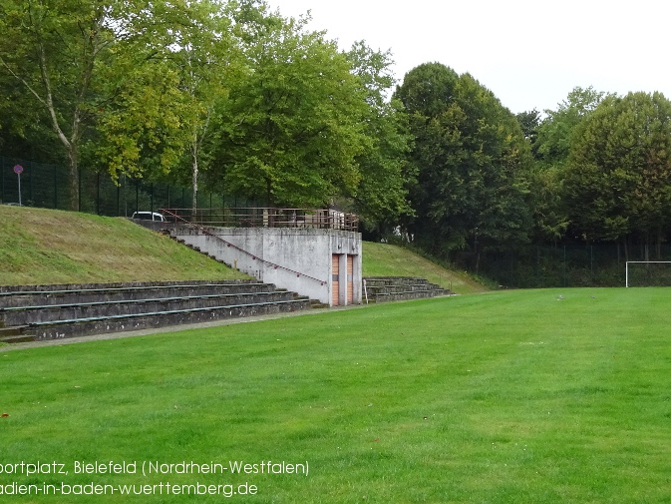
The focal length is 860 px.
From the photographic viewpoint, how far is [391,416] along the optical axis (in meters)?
9.35

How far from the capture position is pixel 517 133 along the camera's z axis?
68.7 metres

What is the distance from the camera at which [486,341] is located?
1787 centimetres

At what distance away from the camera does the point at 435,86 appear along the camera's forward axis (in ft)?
209

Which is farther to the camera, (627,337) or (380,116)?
(380,116)

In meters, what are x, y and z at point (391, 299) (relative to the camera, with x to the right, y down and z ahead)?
(2.72, 2.33, 42.01)

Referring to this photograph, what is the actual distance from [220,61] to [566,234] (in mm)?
40289

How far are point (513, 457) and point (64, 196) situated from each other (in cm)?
3535

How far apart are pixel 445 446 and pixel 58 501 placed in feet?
11.2

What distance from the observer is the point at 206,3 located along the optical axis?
4236 cm

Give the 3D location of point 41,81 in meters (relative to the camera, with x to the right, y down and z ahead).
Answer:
(-12.48, -7.24, 36.59)

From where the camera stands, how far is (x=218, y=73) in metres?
37.7

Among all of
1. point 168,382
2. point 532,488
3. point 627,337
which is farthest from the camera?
point 627,337

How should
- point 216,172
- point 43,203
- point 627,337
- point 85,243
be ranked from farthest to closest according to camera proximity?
point 216,172 > point 43,203 > point 85,243 > point 627,337

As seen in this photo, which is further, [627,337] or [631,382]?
[627,337]

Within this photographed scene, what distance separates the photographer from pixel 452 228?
63.1 meters

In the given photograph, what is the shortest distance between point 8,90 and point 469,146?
113ft

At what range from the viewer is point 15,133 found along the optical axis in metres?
40.5

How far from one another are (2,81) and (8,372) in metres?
25.9

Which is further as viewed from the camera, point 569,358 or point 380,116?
point 380,116

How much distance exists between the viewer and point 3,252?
24.9 metres

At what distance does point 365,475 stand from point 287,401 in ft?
11.5

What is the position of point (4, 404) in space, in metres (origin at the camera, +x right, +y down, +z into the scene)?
(-3.92, 1.80, 10.20)
